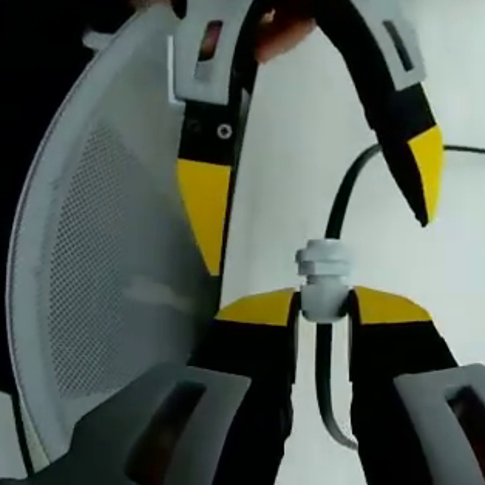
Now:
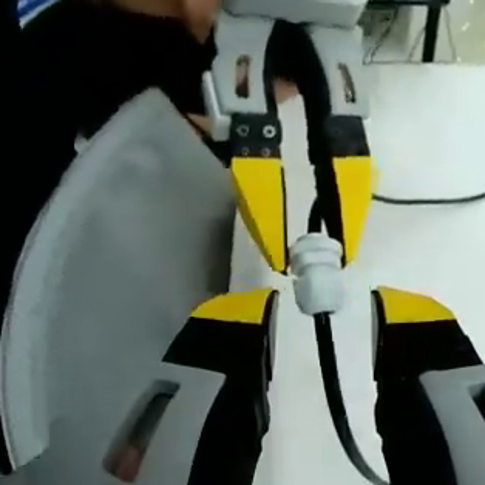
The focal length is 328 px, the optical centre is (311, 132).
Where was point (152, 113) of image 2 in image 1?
[155, 30]
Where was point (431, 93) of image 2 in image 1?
[474, 20]
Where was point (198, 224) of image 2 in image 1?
hidden
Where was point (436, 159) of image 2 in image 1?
[468, 100]
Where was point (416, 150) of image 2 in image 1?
[448, 85]
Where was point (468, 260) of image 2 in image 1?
[480, 221]
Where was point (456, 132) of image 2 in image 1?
out of view
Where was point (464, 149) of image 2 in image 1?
out of view
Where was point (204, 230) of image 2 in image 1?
hidden
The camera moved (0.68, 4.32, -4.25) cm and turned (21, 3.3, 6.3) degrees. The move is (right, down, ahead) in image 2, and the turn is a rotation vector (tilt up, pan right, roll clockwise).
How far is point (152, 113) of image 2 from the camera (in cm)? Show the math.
In image 1: (155, 30)
Lens distortion: too large to triangulate
Estimated depth: about 32.0 cm
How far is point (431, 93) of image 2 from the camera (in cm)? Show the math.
In image 1: (474, 20)
Lens distortion: too large to triangulate
Estimated depth: about 55.7 cm
